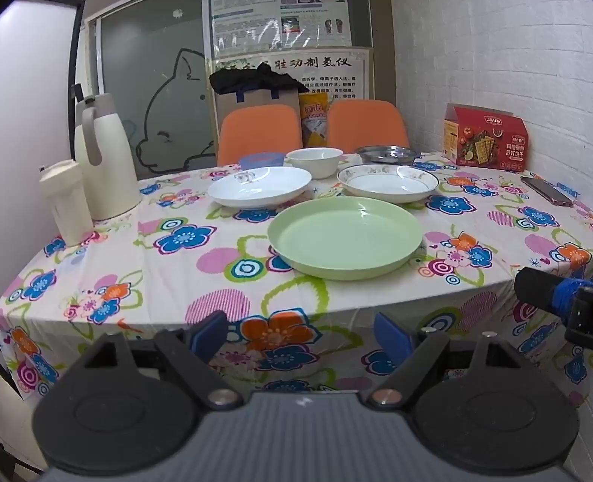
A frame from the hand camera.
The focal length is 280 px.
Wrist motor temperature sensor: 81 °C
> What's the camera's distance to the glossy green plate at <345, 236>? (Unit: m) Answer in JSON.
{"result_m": 0.345}
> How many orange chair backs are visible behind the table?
There are two orange chair backs visible behind the table.
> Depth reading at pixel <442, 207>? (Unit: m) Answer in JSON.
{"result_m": 0.401}
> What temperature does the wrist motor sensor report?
81 °C
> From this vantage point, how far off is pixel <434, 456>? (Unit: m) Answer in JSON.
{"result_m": 0.037}
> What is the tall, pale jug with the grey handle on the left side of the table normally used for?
Holding and pouring drinks
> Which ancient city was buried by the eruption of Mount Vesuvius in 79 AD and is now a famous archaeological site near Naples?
The city was Pompeii.
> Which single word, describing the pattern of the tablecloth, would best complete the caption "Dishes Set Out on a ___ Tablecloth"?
Floral
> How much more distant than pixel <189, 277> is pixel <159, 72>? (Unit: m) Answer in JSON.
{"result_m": 1.071}
